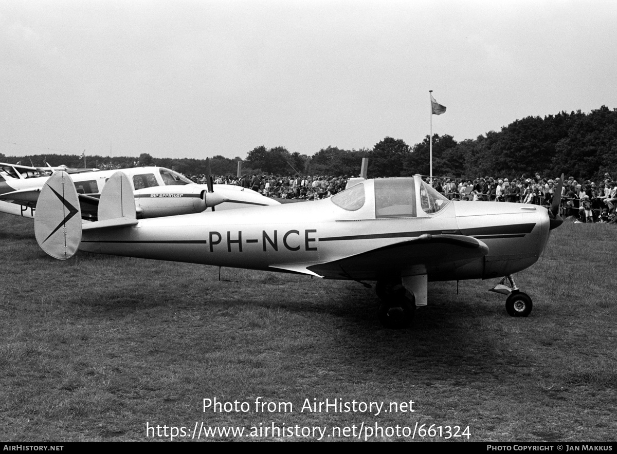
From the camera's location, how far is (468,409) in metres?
4.74

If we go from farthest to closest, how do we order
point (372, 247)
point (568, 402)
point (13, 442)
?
point (372, 247), point (568, 402), point (13, 442)

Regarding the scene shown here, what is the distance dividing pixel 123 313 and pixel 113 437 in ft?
12.2

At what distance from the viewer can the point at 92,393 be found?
4930 mm

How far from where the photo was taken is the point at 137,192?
530 inches

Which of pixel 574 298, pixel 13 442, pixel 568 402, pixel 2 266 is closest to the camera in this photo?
pixel 13 442

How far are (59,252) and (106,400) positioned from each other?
3555 mm

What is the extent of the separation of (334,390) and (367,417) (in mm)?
597

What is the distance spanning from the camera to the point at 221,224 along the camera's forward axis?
25.3ft

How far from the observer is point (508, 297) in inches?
311

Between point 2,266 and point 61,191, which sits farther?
point 2,266

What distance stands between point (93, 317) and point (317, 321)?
296 cm

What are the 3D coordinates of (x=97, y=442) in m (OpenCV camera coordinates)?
(-1.51, 1.55, 4.04)

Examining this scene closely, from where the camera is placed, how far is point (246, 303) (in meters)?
8.38

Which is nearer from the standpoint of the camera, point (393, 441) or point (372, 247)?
point (393, 441)

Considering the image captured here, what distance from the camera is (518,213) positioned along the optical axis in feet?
24.1

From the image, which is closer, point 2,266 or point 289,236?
point 289,236

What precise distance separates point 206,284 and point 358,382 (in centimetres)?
482

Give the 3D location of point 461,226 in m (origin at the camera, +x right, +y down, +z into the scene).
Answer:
(1.97, 0.00, 7.27)

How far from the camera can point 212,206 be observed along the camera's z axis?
44.2ft

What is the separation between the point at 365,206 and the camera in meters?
7.36

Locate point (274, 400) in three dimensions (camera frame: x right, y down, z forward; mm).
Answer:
(-292, 1511, 4898)

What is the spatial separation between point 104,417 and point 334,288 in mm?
5454
